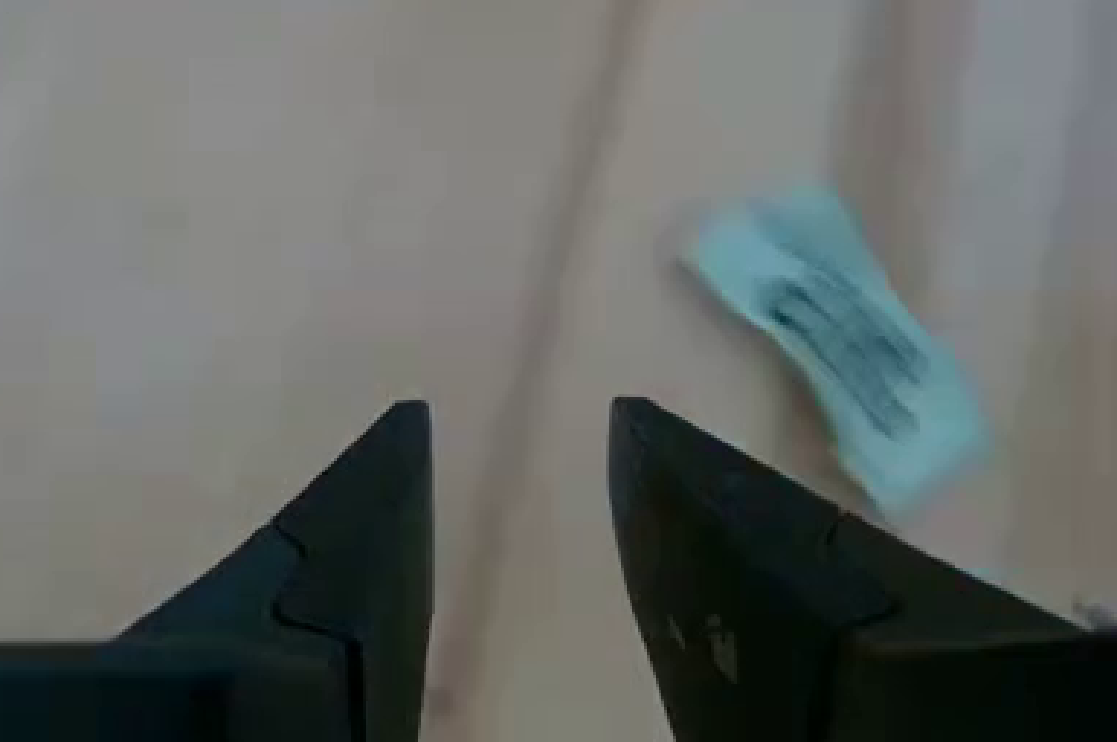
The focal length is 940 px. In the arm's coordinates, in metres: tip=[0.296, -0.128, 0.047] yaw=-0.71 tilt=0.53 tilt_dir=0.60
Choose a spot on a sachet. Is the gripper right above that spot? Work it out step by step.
Sachet: pixel (839, 346)
Spot straight below the gripper: (443, 425)
Error right in the image ≈ 0.071 m
Error up in the image ≈ 0.014 m
Image right, in the arm's axes = (cos(yaw), sin(yaw)) = (cos(-0.71), sin(-0.71)) = (0.758, -0.652)
Image up, in the arm's axes = (-sin(yaw), cos(yaw)) = (0.652, 0.758)
Move = error right × image right + error up × image up = 0.071 × (0.758, -0.652) + 0.014 × (0.652, 0.758) = (0.063, -0.036) m
Target = tip + move = (0.296, -0.128) + (0.063, -0.036) = (0.359, -0.164) m
Distance to move = √(0.063² + (-0.036)²) = 0.073 m
Lined up (within 0.02 m)? 0.073 ≥ 0.02, so no
